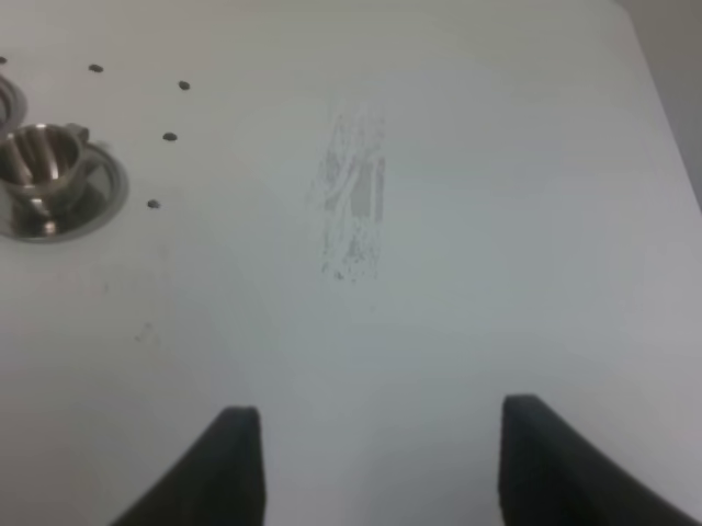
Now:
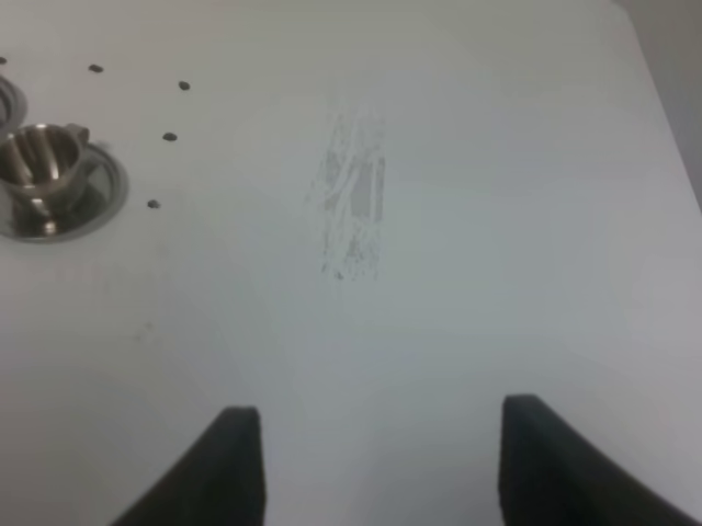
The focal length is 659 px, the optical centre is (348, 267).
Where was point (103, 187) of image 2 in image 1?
[103, 187]
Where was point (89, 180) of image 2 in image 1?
[89, 180]
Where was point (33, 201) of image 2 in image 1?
[33, 201]
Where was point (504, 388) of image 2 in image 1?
[503, 389]
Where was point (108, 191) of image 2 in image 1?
[108, 191]
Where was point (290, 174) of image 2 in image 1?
[289, 174]
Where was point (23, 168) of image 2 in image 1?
[23, 168]
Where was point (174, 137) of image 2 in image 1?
[174, 137]
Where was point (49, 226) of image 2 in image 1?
[49, 226]
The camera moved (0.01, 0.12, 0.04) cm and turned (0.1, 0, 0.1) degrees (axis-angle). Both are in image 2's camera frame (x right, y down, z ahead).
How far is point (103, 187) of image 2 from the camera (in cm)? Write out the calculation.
Same point in image 1: (103, 187)
Lens distortion: small
Without the rotation = (103, 187) rotated by (-0.1, 0, -0.1) degrees = (103, 189)
Shift in y = 189 - 187 = 2 px, too small to triangulate
Estimated depth: about 43.6 cm
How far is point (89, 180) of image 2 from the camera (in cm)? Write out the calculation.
Same point in image 1: (89, 180)
Lens distortion: small
Without the rotation = (89, 180) rotated by (-0.1, 0, -0.1) degrees = (89, 182)
Shift in y = 182 - 180 = 2 px, too small to triangulate
Estimated depth: about 43.9 cm
